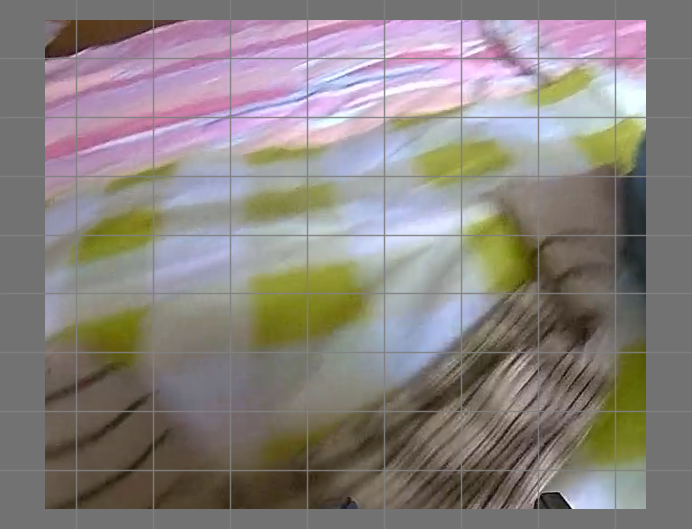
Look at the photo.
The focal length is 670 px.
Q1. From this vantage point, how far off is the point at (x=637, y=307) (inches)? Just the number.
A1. 10.7

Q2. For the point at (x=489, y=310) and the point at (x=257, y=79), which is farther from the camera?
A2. point at (x=257, y=79)

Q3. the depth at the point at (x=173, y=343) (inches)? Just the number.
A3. 12.1

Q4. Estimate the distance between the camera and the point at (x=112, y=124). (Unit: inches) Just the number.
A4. 26.1

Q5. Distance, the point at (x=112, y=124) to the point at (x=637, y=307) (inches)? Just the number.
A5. 22.2

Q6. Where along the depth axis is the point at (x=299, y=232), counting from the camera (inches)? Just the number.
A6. 14.8

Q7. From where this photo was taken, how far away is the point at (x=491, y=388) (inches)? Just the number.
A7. 8.9

